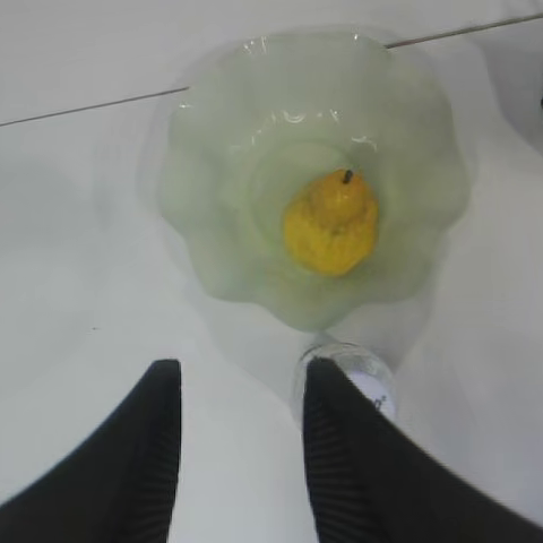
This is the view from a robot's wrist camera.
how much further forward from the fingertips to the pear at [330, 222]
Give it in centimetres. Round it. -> Approx. 25 cm.
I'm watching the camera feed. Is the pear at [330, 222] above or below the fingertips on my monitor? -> In the image, the pear at [330, 222] is above the fingertips.
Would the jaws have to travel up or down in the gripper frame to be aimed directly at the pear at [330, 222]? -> It's down in the gripper's frame.
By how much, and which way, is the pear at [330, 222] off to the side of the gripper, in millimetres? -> Should be 62 mm to the right.
